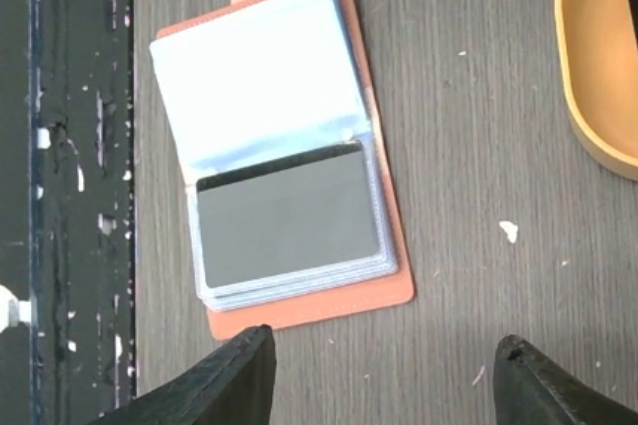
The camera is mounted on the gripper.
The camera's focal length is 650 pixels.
how much further does the gripper need to advance to be level with the oval wooden tray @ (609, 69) Answer: About 15.4 cm
What's the forward offset of the card holder @ (284, 165) from the fingertips along the tool axis? Answer: About 14.6 cm
hand lined up w/ the card holder @ (284, 165) to within 4.3 cm? Answer: No
Quick one: is the oval wooden tray leftward of the tool tip? Answer: No
